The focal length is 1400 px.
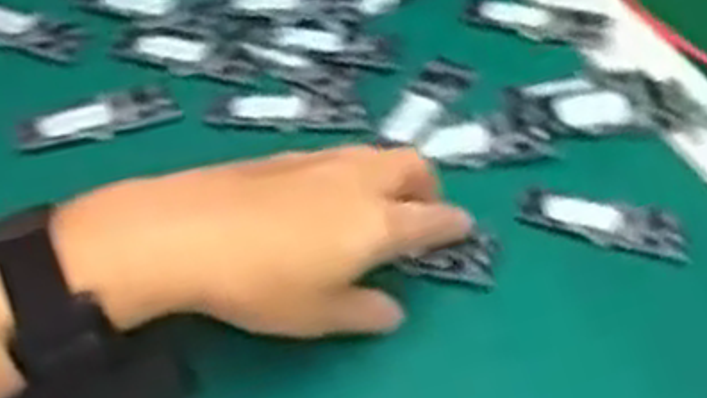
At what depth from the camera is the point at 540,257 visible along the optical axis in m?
0.605

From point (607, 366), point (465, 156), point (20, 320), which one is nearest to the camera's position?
point (20, 320)

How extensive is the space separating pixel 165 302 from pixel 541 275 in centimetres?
18.3

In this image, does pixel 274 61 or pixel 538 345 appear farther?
pixel 274 61

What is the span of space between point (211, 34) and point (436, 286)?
19.0 cm

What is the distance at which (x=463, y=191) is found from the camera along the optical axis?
0.625m

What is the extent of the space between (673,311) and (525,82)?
5.70 inches

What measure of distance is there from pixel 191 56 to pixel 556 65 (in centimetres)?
17.9

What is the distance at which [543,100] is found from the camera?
663 mm

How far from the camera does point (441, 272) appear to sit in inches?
23.38

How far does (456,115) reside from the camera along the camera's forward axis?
660 mm

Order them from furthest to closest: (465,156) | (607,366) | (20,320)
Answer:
(465,156), (607,366), (20,320)

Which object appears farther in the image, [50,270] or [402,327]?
[402,327]

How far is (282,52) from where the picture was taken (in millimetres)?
688

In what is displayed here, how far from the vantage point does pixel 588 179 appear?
2.079ft

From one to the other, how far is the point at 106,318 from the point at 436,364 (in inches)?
6.10

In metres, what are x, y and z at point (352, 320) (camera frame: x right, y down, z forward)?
(0.000, 0.047, 0.544)

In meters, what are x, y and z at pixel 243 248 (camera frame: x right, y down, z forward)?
(-0.038, 0.017, 0.490)

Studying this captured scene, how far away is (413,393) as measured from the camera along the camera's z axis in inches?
22.55

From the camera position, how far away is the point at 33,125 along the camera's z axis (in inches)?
25.83

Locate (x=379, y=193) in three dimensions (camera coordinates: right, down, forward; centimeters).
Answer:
(1.0, -0.2, 53.4)

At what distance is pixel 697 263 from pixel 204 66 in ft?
0.830

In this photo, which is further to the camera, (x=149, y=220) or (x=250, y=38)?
(x=250, y=38)
